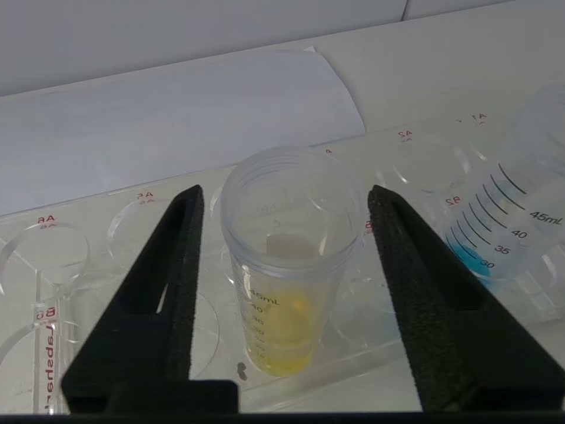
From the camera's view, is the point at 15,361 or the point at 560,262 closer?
the point at 15,361

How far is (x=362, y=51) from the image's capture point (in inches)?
12.36

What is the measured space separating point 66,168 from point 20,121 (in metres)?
0.061

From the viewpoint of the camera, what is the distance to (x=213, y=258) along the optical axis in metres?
0.205

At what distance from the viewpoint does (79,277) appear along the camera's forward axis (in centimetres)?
19.6

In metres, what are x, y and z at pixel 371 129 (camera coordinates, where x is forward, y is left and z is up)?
(0.266, -0.061, 0.057)

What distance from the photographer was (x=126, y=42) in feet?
0.904

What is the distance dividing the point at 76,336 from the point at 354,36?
30.3 centimetres

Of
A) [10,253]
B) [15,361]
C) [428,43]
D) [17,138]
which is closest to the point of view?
[15,361]

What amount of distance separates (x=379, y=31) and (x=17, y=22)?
0.278m

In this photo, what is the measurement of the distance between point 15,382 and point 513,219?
0.211 metres

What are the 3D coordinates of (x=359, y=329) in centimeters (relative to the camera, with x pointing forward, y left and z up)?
(18.8, -3.7, -5.7)

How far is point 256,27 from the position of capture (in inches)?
11.94

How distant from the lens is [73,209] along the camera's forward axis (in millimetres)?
219

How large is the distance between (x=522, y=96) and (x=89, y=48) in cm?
32.5

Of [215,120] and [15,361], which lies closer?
[15,361]

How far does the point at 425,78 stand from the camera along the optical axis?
0.299 meters

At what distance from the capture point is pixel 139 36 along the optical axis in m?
0.275

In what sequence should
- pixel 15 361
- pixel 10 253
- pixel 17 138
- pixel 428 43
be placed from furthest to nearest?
pixel 428 43 → pixel 17 138 → pixel 10 253 → pixel 15 361

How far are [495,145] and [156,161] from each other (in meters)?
0.226

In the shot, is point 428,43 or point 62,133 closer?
point 62,133

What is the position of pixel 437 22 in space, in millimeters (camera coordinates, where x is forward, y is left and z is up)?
(343, -137, 168)

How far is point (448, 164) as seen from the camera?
25.2cm
